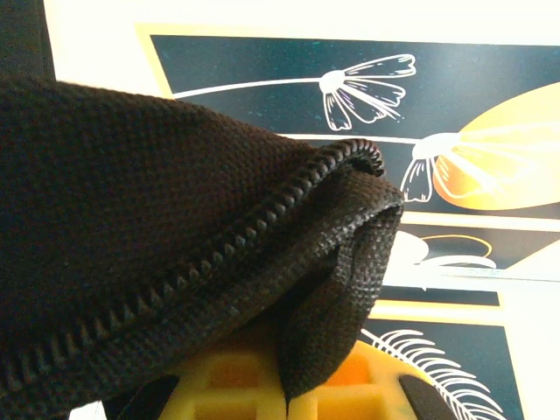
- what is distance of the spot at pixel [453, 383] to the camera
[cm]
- Roughly 70.9 centimetres.
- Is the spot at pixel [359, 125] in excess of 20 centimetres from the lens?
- Yes.
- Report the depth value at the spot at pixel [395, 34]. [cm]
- Roughly 28.6 centimetres.
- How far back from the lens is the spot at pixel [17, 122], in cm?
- Roughly 4.7 centimetres.
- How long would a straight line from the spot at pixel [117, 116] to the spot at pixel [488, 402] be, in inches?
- Roughly 34.6 inches.
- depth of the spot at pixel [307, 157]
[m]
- Roughly 0.062 metres.
